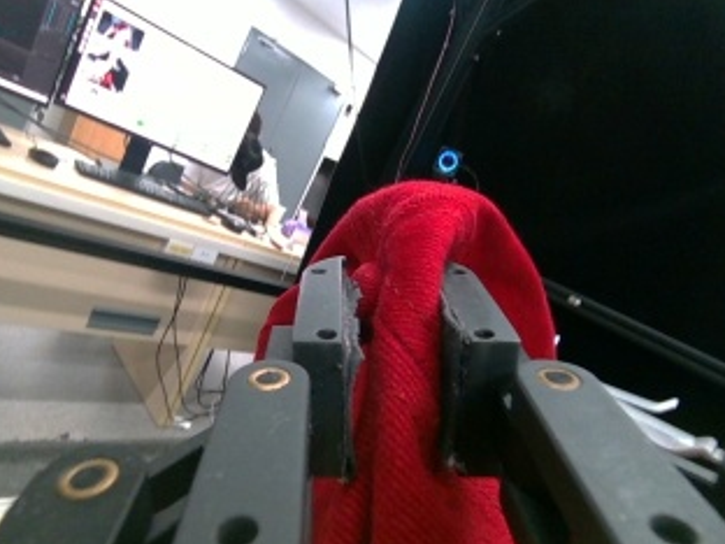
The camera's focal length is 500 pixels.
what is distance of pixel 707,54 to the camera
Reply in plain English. Seen from the camera, pixel 707,54 lies at a depth of 104 centimeters.
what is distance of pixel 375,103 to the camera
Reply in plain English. Seen from the camera, pixel 375,103 lies at a depth of 149 centimeters.
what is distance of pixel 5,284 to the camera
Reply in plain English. Seen from the camera, pixel 5,284 lies at a depth of 123 centimeters.
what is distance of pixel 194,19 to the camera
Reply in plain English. Seen from the camera, pixel 194,19 lies at a depth of 417 centimeters.
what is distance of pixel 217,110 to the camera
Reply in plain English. Seen from the camera, pixel 217,110 lies at a depth of 175 centimeters.
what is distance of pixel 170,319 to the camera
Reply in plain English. Seen from the camera, pixel 170,319 lies at a depth of 158 centimeters.
